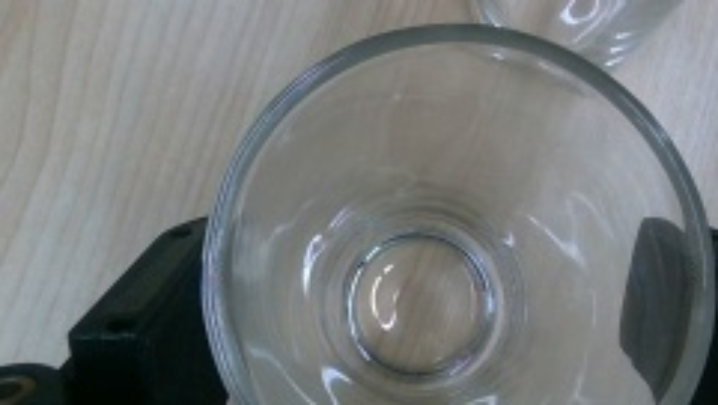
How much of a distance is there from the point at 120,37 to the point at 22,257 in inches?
2.92

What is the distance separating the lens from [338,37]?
0.673ft

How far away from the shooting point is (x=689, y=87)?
7.77 inches

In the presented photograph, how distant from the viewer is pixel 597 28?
197 mm

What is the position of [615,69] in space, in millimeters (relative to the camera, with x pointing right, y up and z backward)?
(79, 41, -199)

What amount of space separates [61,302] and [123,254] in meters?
0.023

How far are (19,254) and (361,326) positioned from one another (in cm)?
10.7

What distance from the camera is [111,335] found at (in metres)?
0.070

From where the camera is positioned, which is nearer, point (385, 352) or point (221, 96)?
point (385, 352)

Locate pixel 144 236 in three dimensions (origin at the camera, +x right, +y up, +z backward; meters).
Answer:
(-0.065, -0.011, -0.197)

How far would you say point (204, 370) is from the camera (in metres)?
0.088

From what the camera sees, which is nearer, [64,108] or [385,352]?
[385,352]

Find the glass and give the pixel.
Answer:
[451,284]

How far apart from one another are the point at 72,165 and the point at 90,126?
0.013 m

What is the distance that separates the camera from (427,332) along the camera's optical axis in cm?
18.0

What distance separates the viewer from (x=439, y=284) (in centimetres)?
18.0

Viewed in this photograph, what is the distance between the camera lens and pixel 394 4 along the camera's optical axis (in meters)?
0.206
